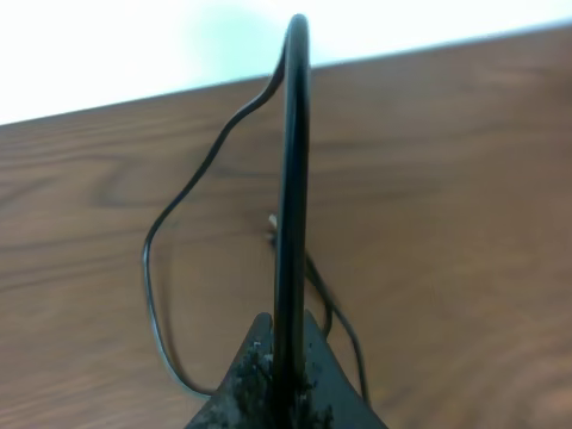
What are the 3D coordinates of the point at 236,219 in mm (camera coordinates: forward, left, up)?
(328, 42, -5)

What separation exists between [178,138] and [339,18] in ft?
0.593

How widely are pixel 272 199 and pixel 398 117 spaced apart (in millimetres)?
155

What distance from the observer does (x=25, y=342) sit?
27.7cm

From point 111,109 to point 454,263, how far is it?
339 millimetres

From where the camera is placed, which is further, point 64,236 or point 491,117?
point 491,117

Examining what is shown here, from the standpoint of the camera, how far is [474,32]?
0.417 meters

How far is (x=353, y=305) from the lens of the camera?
311 mm

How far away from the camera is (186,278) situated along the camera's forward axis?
306mm

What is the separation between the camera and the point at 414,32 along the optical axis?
1.275ft

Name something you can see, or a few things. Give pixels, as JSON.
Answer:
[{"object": "black cable", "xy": [292, 179]}]

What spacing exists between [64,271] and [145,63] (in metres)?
0.185

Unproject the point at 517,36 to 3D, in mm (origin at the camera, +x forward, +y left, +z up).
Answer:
(441, -262, 202)

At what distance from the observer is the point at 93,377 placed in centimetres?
27.3

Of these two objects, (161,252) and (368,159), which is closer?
(161,252)

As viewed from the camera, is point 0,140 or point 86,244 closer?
point 86,244

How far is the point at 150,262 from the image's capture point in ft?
1.010

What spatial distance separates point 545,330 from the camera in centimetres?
31.8
